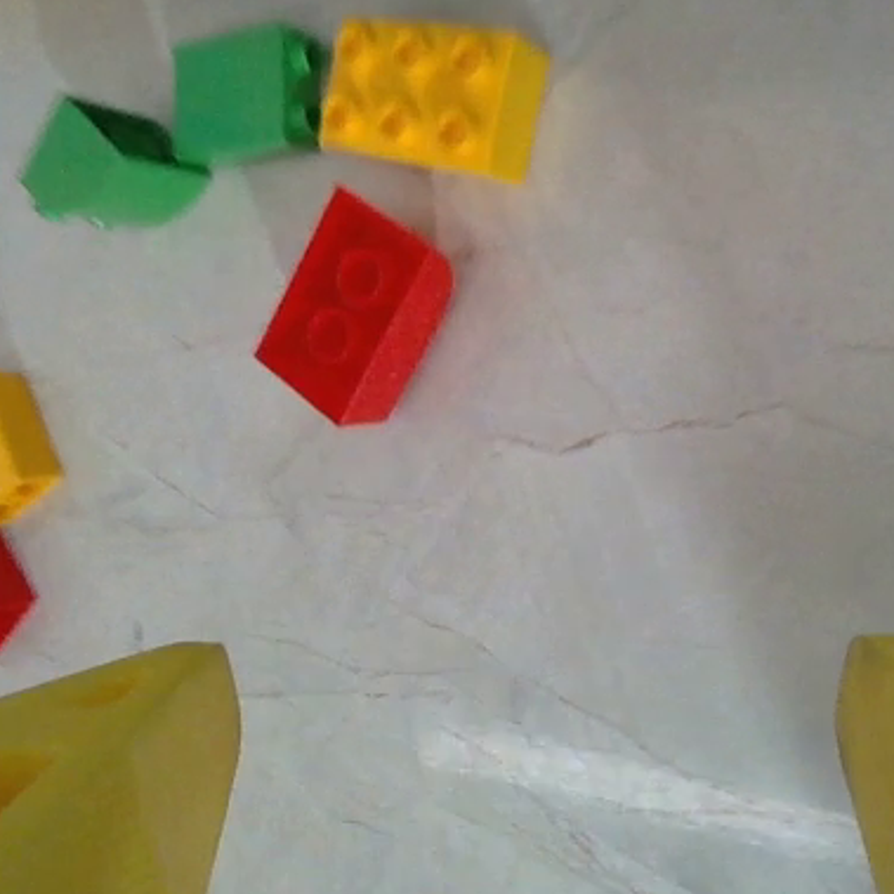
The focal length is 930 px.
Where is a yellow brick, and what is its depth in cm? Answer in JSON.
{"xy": [444, 97], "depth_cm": 20.7}
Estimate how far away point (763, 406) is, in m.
0.194
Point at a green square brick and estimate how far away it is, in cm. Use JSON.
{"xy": [251, 81], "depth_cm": 23.8}
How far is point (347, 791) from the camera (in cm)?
24.0
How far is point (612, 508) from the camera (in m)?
0.209
